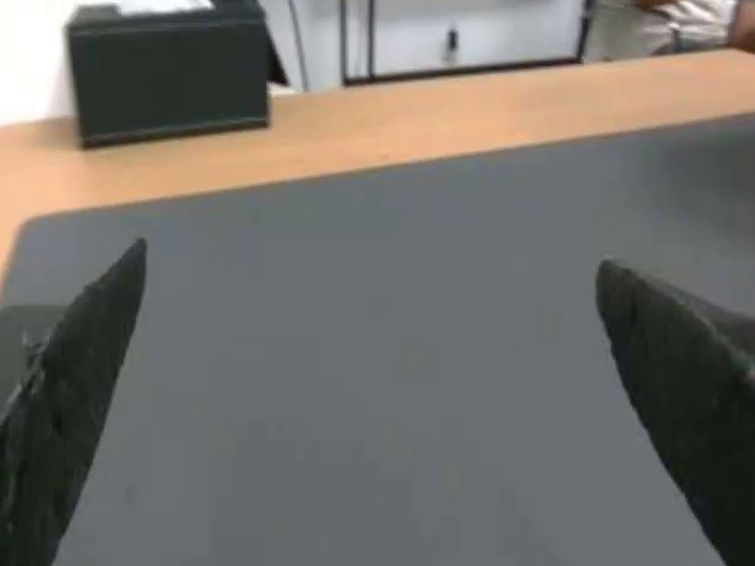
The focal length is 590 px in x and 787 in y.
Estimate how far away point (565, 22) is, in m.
3.338
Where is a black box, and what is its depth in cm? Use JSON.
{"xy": [186, 72], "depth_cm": 61.3}
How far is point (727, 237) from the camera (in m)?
0.444
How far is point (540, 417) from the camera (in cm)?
30.1
